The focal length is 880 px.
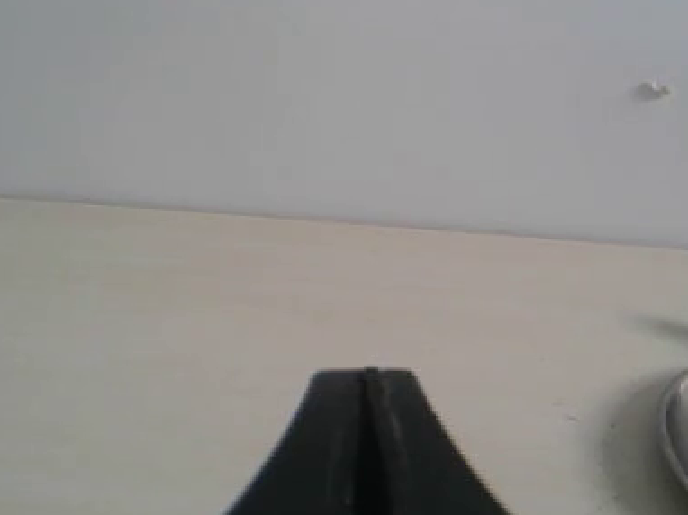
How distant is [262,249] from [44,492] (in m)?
0.27

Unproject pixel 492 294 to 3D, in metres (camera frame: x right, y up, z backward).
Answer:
(0.102, -0.025, -0.612)

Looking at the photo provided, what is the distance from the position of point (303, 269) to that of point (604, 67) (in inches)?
10.23

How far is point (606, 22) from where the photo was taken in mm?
610

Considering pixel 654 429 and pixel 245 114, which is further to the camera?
pixel 245 114

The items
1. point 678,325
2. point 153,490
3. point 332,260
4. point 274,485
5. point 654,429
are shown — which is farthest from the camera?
point 332,260

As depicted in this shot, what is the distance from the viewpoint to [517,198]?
68.5 cm

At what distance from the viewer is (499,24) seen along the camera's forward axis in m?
0.62

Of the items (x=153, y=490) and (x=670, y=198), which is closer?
(x=153, y=490)

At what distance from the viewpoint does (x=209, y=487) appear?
436 millimetres

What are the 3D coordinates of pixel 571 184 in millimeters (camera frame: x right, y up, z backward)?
(175, 56, -674)

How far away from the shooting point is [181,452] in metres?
0.46

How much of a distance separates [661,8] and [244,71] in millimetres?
302

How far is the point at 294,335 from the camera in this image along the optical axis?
1.831ft

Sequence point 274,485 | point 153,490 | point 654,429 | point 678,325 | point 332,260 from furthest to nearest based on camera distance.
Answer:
point 332,260 > point 678,325 > point 654,429 > point 153,490 > point 274,485

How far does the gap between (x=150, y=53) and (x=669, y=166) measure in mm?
398

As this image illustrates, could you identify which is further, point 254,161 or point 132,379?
point 254,161

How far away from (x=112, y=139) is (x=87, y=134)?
0.067 ft

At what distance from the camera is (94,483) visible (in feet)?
1.43

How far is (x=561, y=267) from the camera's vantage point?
2.132ft

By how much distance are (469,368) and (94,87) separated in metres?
0.36

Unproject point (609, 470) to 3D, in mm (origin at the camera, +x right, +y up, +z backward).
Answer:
(134, -107, -455)

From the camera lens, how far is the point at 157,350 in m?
0.54
